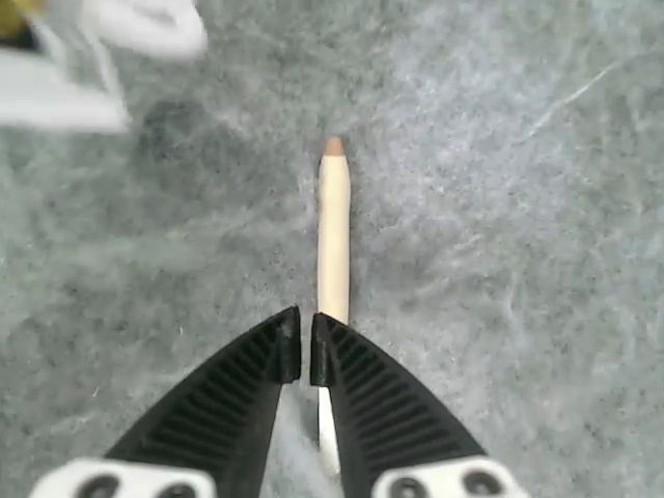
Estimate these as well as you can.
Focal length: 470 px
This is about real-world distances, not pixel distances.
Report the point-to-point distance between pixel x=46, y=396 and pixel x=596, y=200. 8.4 inches
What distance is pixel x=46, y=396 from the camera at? 7.1 inches
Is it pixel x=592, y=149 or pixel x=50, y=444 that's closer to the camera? pixel x=592, y=149
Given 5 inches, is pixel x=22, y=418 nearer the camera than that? no
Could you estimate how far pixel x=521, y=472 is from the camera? 7.7 inches
